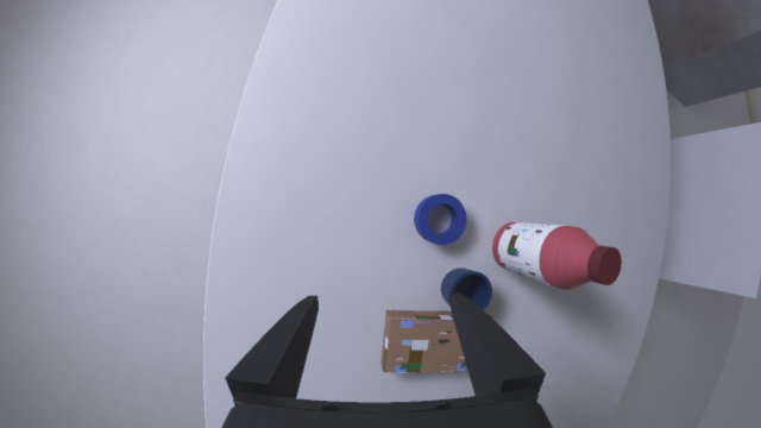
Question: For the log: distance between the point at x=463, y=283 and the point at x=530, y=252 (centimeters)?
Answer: 9.2

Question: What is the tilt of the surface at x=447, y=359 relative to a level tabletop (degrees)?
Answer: 0

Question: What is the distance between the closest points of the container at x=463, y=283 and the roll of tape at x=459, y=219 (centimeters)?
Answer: 3.2

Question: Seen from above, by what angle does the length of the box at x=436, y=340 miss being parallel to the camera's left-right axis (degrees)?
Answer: 5

